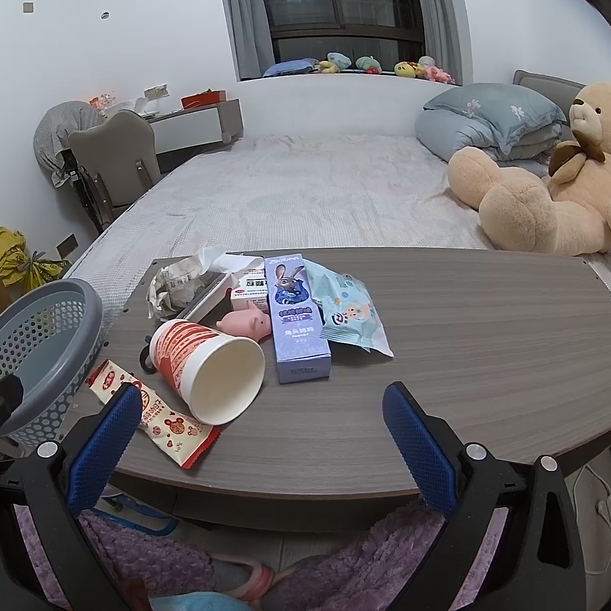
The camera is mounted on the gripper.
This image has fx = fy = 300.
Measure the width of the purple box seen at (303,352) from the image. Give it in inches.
about 1.7 in
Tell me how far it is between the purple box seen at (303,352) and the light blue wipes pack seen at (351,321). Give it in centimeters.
about 4.8 cm
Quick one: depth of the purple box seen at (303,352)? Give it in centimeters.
about 23.6 cm
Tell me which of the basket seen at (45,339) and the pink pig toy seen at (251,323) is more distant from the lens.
the basket
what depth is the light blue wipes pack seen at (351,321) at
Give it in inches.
about 9.5 in
